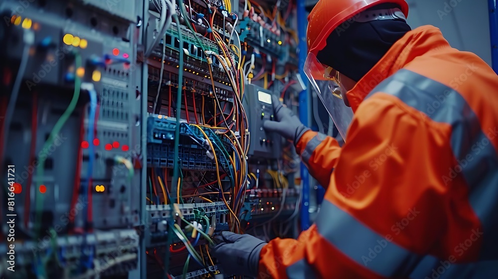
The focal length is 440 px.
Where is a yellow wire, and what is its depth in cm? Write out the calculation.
Pixel: (216, 170)
Endpoints: (196, 125), (239, 225)
Span in pixels = √((239 - 196)² + (225 - 125)²) = 109 px
Physical span ≈ 25.7 cm
Depth = focal length · physical span / span in pixels = 440 · 25.7 / 109 = 103.7 cm
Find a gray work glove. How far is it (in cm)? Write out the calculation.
Pixel: (285, 122)
Endpoints: (271, 96), (300, 138)
Span in pixels = √((300 - 271)² + (138 - 96)²) = 51 px
Physical span ≈ 14.6 cm
Depth = focal length · physical span / span in pixels = 440 · 14.6 / 51 = 126.0 cm
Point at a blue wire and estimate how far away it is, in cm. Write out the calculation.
Pixel: (90, 155)
Endpoints: (80, 267), (93, 89)
Span in pixels = √((93 - 80)² + (267 - 89)²) = 178 px
Physical span ≈ 31.1 cm
Depth = focal length · physical span / span in pixels = 440 · 31.1 / 178 = 76.9 cm
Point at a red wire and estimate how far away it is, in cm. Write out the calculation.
Pixel: (32, 157)
Endpoints: (26, 226), (36, 91)
Span in pixels = √((36 - 26)² + (226 - 91)²) = 135 px
Physical span ≈ 22.2 cm
Depth = focal length · physical span / span in pixels = 440 · 22.2 / 135 = 72.4 cm
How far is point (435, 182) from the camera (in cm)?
69.0
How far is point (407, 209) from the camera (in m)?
0.69
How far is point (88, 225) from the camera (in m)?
0.76
